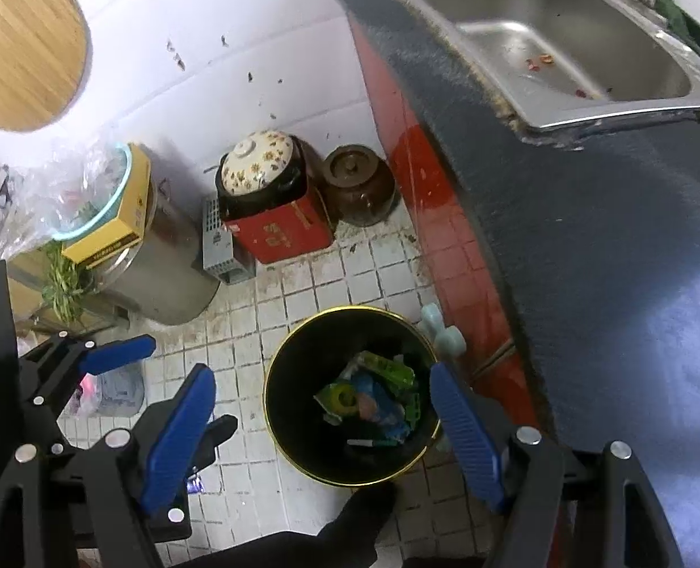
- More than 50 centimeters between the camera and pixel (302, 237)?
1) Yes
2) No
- 1) Yes
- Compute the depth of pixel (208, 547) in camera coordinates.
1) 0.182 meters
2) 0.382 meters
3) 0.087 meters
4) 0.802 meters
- 4) 0.802 meters
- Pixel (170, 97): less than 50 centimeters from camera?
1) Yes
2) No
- 2) No
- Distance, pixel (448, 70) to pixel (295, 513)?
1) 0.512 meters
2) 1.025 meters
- 2) 1.025 meters
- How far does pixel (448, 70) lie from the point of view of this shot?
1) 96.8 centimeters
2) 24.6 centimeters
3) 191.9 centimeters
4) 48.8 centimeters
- 2) 24.6 centimeters
